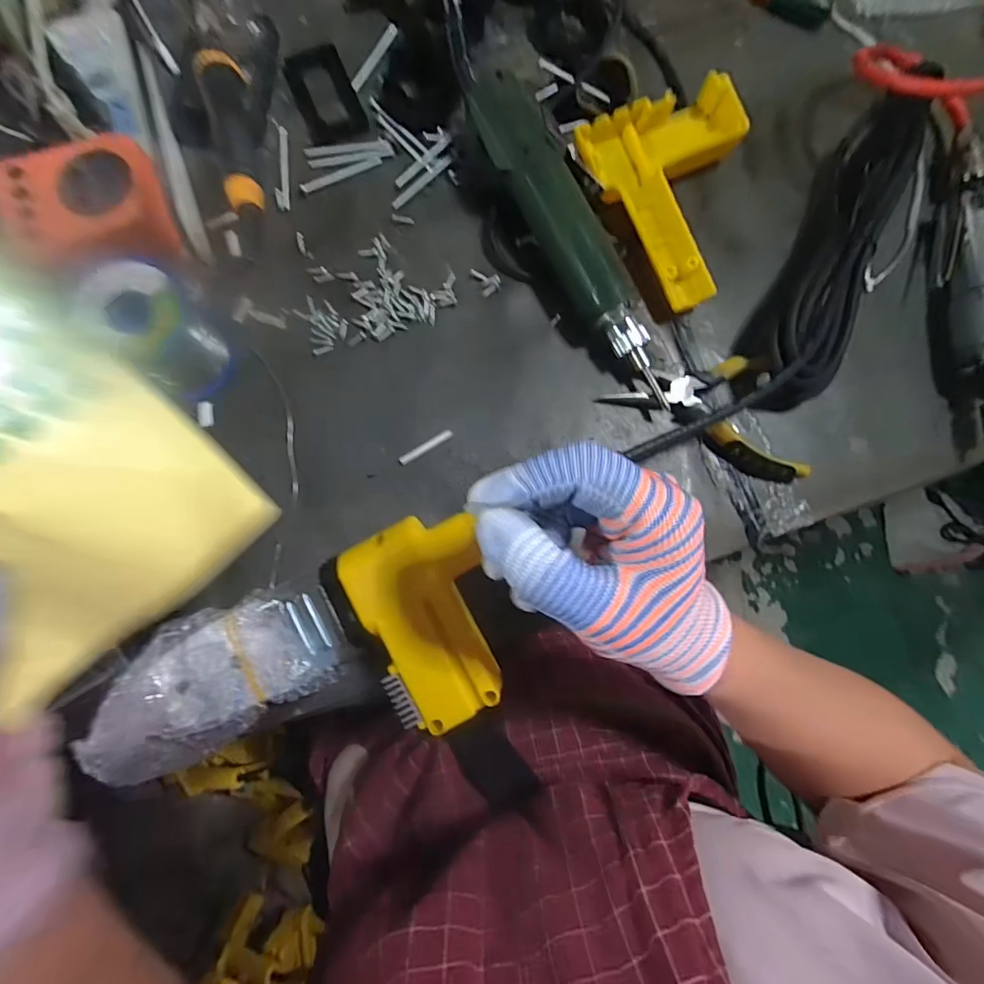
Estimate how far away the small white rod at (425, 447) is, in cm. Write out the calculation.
Opposite edges: (399, 463), (452, 431)
Actual size ≈ 4.3 cm
Size in the image = √((452 - 399)² + (463 - 431)²) = 62 px
Focal length ≈ 460 px
Distance = focal length × actual size / size in the image = 460 × 4.3 / 62 = 31.9 cm
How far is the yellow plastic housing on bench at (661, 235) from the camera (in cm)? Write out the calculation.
Opposite edges: (627, 104), (714, 296)
Actual size ≈ 15.5 cm
Size in the image = √((714 - 627)² + (296 - 104)²) = 211 px
Distance = focal length × actual size / size in the image = 460 × 15.5 / 211 = 33.8 cm
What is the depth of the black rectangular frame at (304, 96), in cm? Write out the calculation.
Opposite edges: (305, 49), (346, 142)
Actual size ≈ 7.8 cm
Size in the image = √((346 - 305)² + (142 - 49)²) = 102 px
Distance = focal length × actual size / size in the image = 460 × 7.8 / 102 = 35.2 cm
